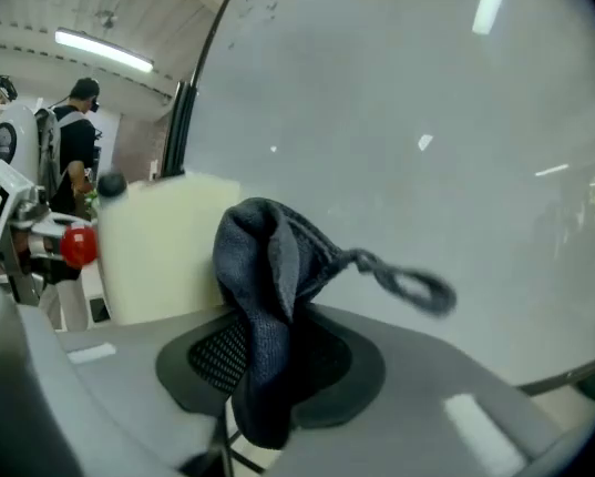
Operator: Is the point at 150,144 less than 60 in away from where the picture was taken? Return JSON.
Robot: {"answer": false}
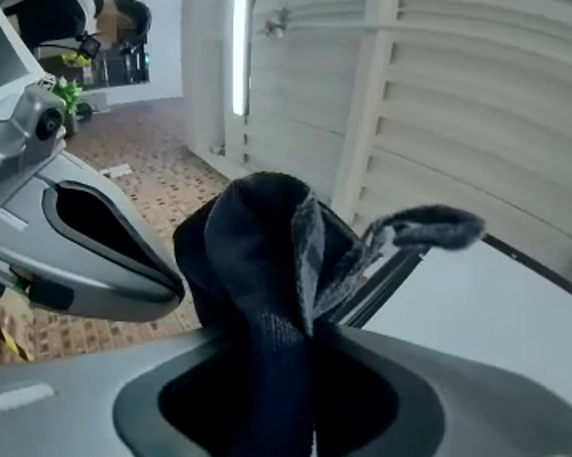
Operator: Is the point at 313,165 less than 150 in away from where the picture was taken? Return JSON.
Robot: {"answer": true}
